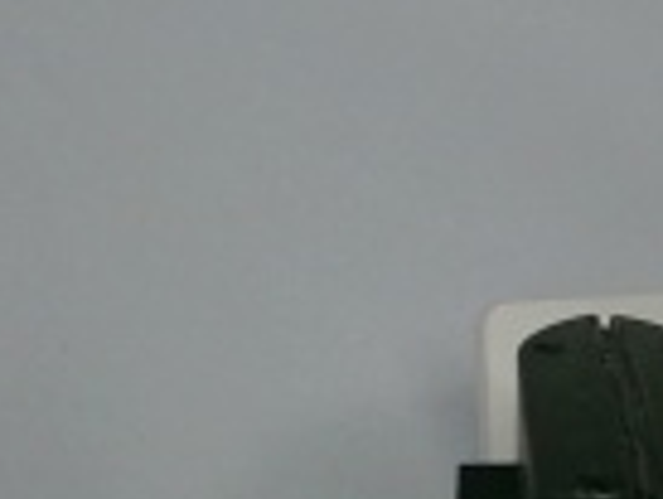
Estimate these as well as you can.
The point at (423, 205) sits 17.9 cm from the camera.
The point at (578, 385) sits 9.2 cm from the camera.
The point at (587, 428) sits 8.4 cm from the camera.
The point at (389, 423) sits 15.6 cm from the camera.
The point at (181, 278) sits 17.9 cm from the camera.
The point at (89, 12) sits 22.2 cm from the camera.
